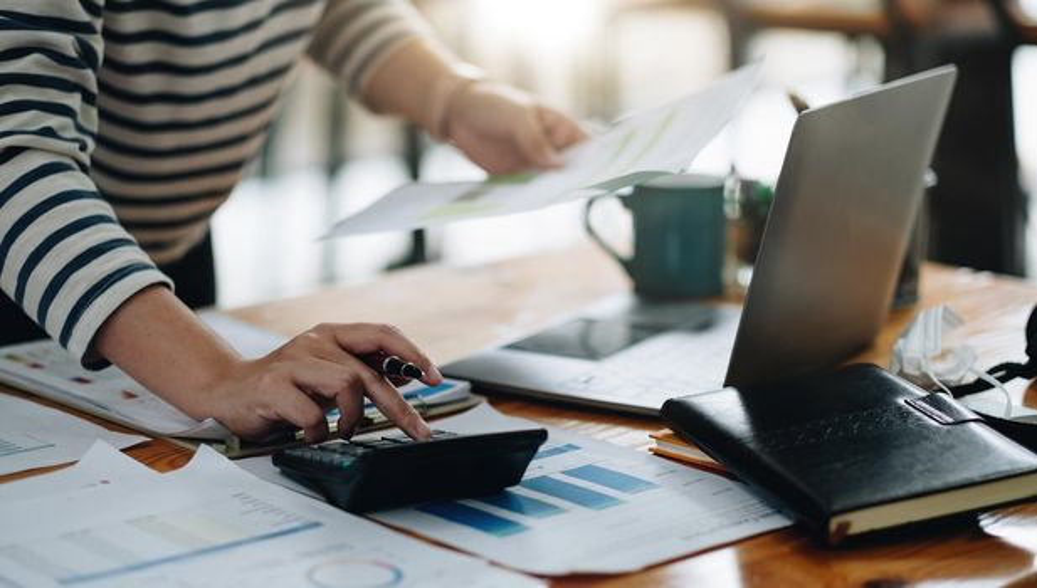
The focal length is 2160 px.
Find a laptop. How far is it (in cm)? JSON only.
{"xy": [787, 288], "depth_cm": 127.3}
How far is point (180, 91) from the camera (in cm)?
148.0
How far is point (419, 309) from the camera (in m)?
1.538
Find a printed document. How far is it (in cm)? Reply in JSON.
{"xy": [582, 506], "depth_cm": 111.1}
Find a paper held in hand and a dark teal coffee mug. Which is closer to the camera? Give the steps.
Paper held in hand: pixel (580, 168), depth ≈ 139.8 cm
Dark teal coffee mug: pixel (673, 236), depth ≈ 155.4 cm
Depths: 139.8 < 155.4
Closer to the camera: paper held in hand
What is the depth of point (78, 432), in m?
1.242
